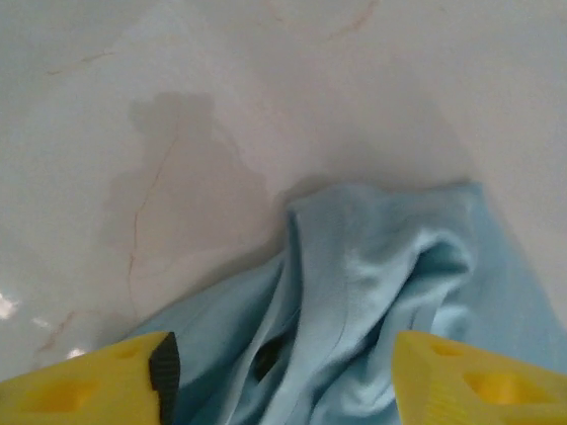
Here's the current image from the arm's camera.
**Tell me whether the blue cloth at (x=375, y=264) is left or right of the end effector.**
Right.

**Would the blue cloth remain out ahead of the end effector after it moves 10 cm forward?**
No.

